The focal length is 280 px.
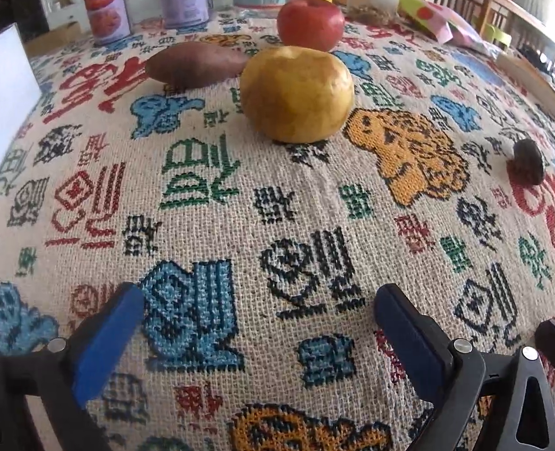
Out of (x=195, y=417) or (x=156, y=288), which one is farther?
(x=156, y=288)

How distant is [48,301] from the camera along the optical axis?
99 millimetres

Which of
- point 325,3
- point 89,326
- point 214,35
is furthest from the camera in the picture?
point 214,35

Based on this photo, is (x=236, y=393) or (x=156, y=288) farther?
(x=156, y=288)

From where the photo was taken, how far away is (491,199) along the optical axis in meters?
0.148

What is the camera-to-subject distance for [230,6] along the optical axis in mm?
350

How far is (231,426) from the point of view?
8.4 centimetres

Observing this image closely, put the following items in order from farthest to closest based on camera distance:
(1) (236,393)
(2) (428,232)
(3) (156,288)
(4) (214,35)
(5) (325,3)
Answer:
(4) (214,35), (5) (325,3), (2) (428,232), (3) (156,288), (1) (236,393)

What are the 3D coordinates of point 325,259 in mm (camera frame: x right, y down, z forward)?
(21, 15, 122)

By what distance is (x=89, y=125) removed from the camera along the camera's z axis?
17.1cm

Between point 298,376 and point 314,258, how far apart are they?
2.01 inches

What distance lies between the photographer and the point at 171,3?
25.3 centimetres

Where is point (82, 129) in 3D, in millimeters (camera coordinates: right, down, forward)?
(-150, -72, 168)

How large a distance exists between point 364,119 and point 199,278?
150 millimetres

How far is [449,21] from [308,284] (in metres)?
0.468

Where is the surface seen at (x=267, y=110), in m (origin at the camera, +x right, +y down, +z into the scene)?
(-0.005, -0.059, 0.136)

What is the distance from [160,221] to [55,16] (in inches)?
118.70

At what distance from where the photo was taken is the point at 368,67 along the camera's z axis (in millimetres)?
231

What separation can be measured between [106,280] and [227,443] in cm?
8.8

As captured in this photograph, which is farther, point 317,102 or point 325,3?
point 325,3

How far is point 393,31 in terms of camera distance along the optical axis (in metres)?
0.322

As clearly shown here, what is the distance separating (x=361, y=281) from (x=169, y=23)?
1.239 ft

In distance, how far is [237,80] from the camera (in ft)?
0.666
